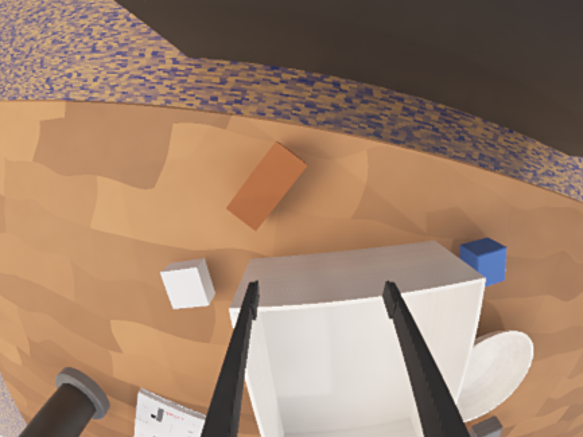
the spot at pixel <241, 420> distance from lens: 12.0 in
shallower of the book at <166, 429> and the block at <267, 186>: the block
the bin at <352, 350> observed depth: 10.6 in
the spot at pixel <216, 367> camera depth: 11.2 in
